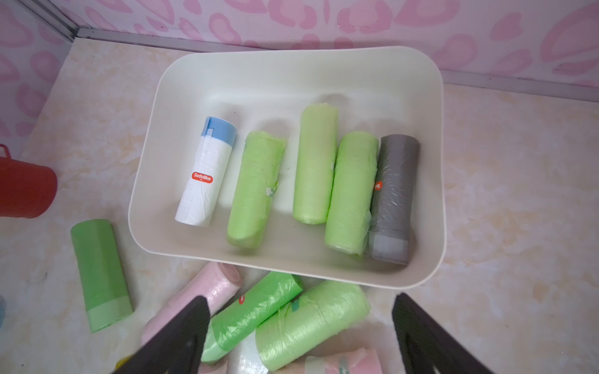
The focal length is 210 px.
If the robot picked up the blue cap at (221,130), it would carry it to the grey roll by moving it to the right in the frame.
Moving the grey roll over to the cream-white storage box at (152,162) requires a horizontal shift in the frame to the left.
Toward the grey roll, the blue cap at (221,130) must move in the image in this vertical direction: down.
